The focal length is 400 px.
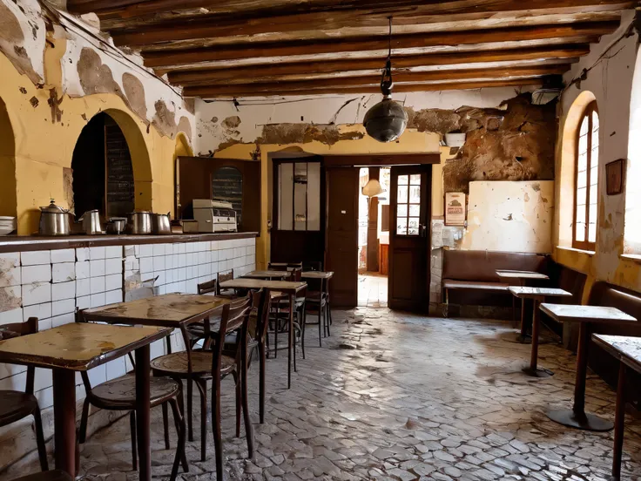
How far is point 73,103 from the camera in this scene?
12.8 ft

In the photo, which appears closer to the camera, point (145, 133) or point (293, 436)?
point (293, 436)

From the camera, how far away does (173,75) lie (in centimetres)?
552

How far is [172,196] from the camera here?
5.91 metres

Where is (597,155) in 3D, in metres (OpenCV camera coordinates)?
(3.13, -0.96, 4.51)

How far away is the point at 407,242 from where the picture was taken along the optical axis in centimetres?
654

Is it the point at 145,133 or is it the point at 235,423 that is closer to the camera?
the point at 235,423

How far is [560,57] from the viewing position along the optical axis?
4.79m

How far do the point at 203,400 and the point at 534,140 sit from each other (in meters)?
5.92

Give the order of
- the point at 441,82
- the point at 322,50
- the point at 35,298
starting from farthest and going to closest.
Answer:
1. the point at 441,82
2. the point at 322,50
3. the point at 35,298

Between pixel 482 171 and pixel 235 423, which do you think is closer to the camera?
pixel 235 423

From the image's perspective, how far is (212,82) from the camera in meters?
5.71

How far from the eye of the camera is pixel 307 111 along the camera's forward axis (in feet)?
21.3

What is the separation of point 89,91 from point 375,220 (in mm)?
8987

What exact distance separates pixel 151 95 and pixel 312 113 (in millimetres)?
2443

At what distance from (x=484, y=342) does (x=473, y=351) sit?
49cm

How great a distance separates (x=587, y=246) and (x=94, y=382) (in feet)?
17.8

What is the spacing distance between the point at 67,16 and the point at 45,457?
3794 millimetres

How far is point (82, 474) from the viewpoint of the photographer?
2115mm

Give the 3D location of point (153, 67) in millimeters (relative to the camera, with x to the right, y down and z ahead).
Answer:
(-2110, -2187, 5051)

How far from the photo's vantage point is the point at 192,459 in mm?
2277

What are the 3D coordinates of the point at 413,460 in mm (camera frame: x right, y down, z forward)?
(534, 1265, 2297)

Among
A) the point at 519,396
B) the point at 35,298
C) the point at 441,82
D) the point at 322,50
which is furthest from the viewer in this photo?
the point at 441,82
